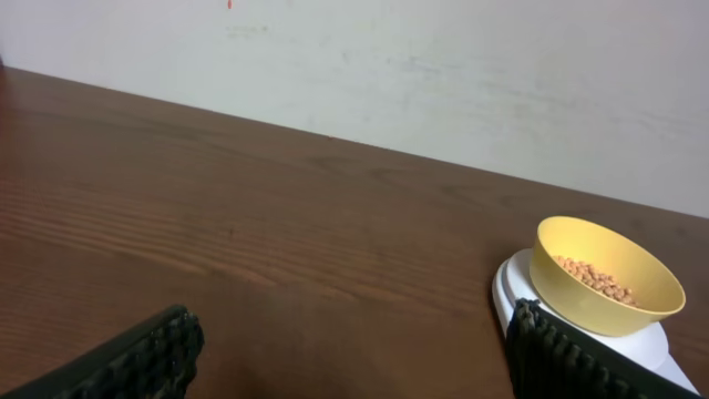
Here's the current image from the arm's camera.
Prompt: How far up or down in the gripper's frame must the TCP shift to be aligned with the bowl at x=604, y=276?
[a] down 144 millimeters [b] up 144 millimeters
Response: [a]

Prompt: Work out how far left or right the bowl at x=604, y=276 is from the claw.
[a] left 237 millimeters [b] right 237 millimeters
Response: [b]

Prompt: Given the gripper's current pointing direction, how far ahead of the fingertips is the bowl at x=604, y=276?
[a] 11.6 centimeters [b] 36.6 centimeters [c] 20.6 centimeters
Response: [c]

